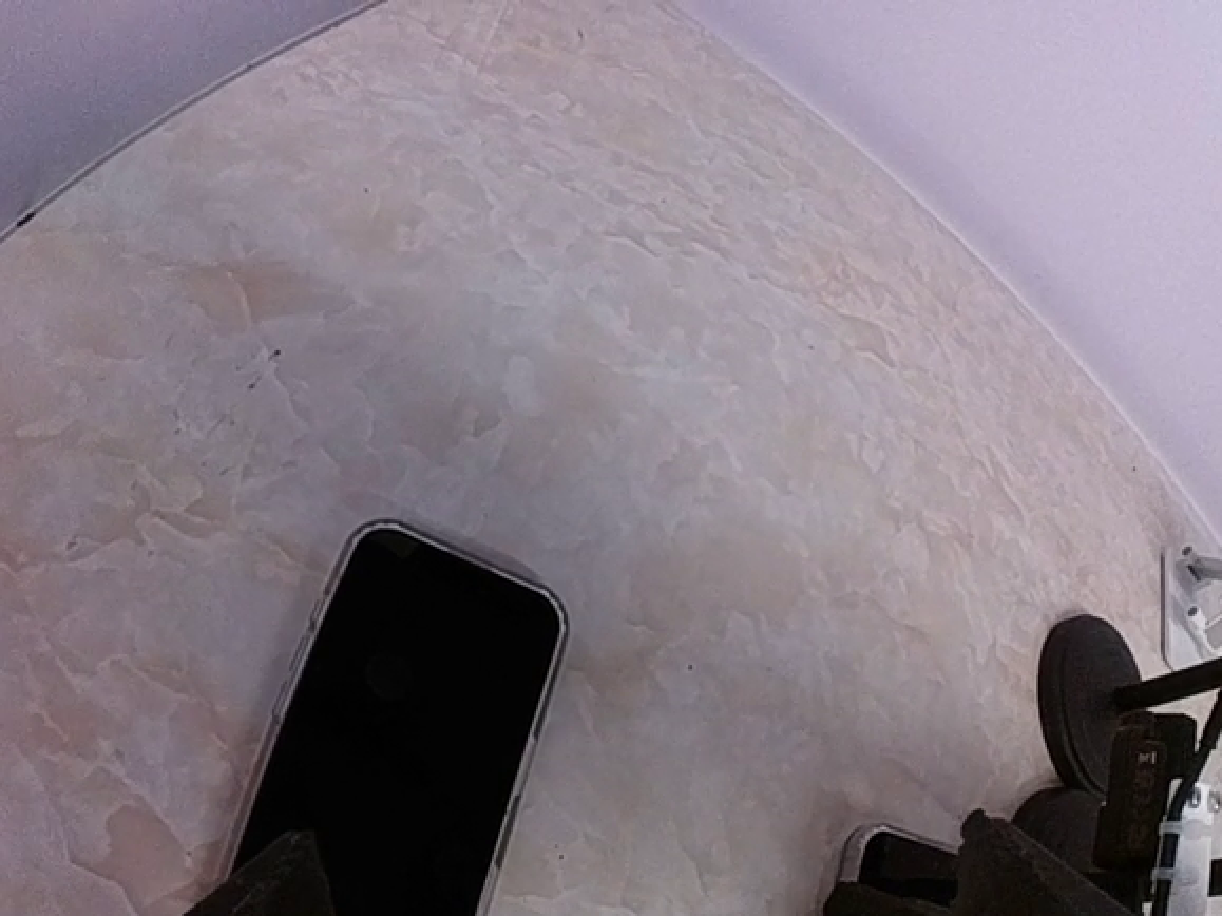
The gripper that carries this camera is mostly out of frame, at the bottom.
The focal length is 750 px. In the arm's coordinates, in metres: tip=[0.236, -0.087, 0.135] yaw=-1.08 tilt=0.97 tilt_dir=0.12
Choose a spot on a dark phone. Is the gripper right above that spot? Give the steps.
Dark phone: at (418, 695)
Where the gripper would land: (440, 845)
Error right in the image ≈ -0.008 m
Error up in the image ≈ 0.044 m
Image right, in the arm's axes = (cos(yaw), sin(yaw)) = (cos(-1.08), sin(-1.08)) = (0.471, -0.882)
Image up, in the arm's axes = (-sin(yaw), cos(yaw)) = (0.882, 0.471)
Move = error right × image right + error up × image up = -0.008 × (0.471, -0.882) + 0.044 × (0.882, 0.471) = (0.035, 0.028) m
Target = tip + move = (0.236, -0.087) + (0.035, 0.028) = (0.271, -0.059) m
Length of the move = √(0.035² + 0.028²) = 0.045 m
Lined up (within 0.02 m)? 0.045 ≥ 0.02, so no
